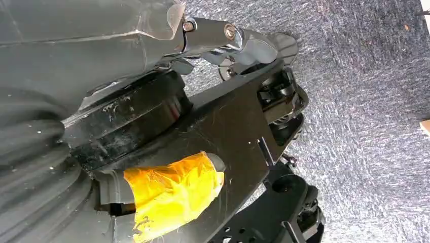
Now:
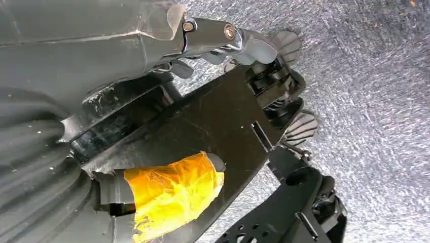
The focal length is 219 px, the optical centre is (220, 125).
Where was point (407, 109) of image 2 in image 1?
[384, 124]
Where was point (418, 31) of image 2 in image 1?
[406, 54]
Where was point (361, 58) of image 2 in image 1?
[352, 72]
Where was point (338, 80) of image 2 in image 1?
[328, 90]
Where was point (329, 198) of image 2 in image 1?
[312, 208]
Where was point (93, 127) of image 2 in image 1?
[104, 137]
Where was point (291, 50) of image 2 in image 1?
[288, 54]
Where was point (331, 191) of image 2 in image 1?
[314, 201]
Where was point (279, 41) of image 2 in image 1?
[277, 43]
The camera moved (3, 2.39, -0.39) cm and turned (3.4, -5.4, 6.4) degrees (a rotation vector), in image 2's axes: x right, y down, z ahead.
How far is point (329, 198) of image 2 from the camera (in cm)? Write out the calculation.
Match in image 1: (312, 208)
Lens distortion: small
With the camera's turn undone = (312, 208) rotated by (-3.4, 5.4, -6.4) degrees = (350, 215)
Shift in x = 350 - 329 = 21 px
Pixels from centre = 350 - 220 = 130 px
Depth = (focal length · move right - pixels from centre · move ahead) / shift = (219 · 3 - 130 · (-0.39)) / 21 = (657 - (-50.7)) / 21 = 707.7 / 21 = 33.7 cm
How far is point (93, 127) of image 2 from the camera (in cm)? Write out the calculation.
Match in image 1: (104, 137)
Lens distortion: small
With the camera's turn undone = (104, 137) rotated by (-3.4, 5.4, -6.4) degrees = (131, 161)
Shift in x = 131 - 93 = 38 px
Pixels from centre = 131 - 220 = -89 px
Depth = (focal length · move right - pixels from centre · move ahead) / shift = (219 · 3 - (-89) · (-0.39)) / 38 = (657 - 34.71) / 38 = 622.29 / 38 = 16.4 cm
